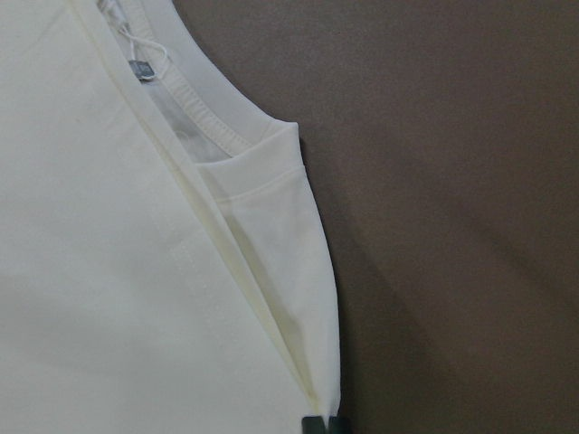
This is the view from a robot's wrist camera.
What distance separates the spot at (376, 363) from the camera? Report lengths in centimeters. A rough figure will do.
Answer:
Depth: 19 centimeters.
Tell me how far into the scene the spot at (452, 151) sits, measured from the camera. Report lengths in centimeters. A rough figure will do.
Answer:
I'd say 19 centimeters.
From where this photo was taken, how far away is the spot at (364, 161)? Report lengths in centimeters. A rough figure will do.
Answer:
About 20 centimeters from the camera.
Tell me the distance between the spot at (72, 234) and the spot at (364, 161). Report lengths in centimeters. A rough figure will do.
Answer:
Close to 16 centimeters.
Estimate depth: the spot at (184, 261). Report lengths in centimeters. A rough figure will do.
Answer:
Around 21 centimeters.
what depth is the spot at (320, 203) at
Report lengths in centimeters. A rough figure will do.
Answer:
20 centimeters or so.
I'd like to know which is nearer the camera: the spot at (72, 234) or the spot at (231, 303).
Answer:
The nearer one is the spot at (231, 303).
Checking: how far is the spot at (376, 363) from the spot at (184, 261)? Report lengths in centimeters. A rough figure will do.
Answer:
Somewhere around 11 centimeters.
